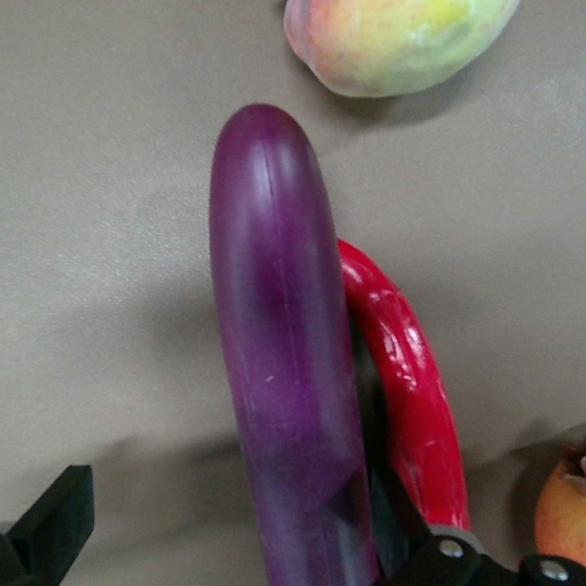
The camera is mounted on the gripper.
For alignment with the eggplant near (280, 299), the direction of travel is right.
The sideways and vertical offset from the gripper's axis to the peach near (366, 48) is 4 cm to the right and 13 cm up.
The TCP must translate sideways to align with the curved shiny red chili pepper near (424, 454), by 6 cm to the right.
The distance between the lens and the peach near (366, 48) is 12 cm.
